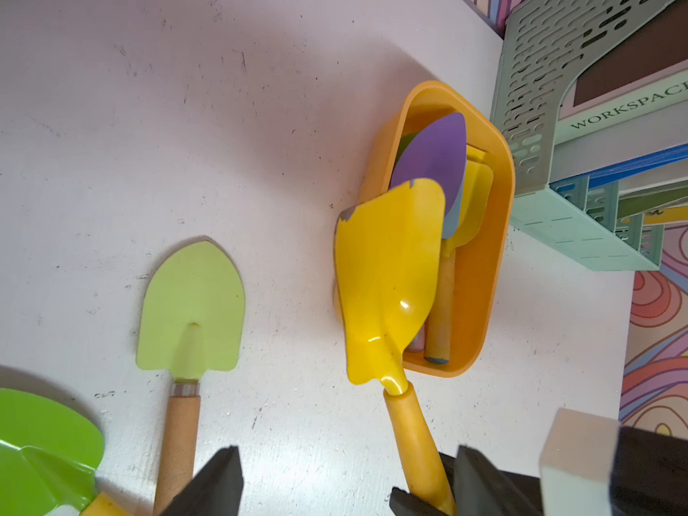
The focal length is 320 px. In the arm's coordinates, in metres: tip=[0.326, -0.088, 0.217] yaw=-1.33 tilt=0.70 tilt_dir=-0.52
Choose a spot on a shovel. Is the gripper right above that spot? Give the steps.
Shovel: pixel (8, 453)
Where the gripper would land: (226, 353)
Error right in the image ≈ -0.127 m
Error up in the image ≈ -0.045 m
Image right, in the arm's axes = (cos(yaw), sin(yaw)) = (cos(-1.33), sin(-1.33)) = (0.238, -0.971)
Image up, in the arm's axes = (-sin(yaw), cos(yaw)) = (0.971, 0.238)
Move = error right × image right + error up × image up = -0.127 × (0.238, -0.971) + (-0.045) × (0.971, 0.238) = (-0.074, 0.113) m
New position = tip + move = (0.326, -0.088) + (-0.074, 0.113) = (0.252, 0.025) m
Distance to move = √((-0.074)² + 0.113²) = 0.135 m
Lined up (within 0.02 m)? 0.135 ≥ 0.02, so no
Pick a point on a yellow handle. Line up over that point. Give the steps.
Yellow handle: pixel (426, 477)
Where the gripper would land: (226, 353)
Error right in the image ≈ 0.084 m
Error up in the image ≈ -0.051 m
Image right, in the arm's axes = (cos(yaw), sin(yaw)) = (cos(-1.33), sin(-1.33)) = (0.238, -0.971)
Image up, in the arm's axes = (-sin(yaw), cos(yaw)) = (0.971, 0.238)
Move = error right × image right + error up × image up = 0.084 × (0.238, -0.971) + (-0.051) × (0.971, 0.238) = (-0.030, -0.094) m
New position = tip + move = (0.326, -0.088) + (-0.030, -0.094) = (0.296, -0.182) m
Distance to move = √((-0.030)² + (-0.094)²) = 0.099 m
Lined up already (within 0.02 m)? 0.099 ≥ 0.02, so no
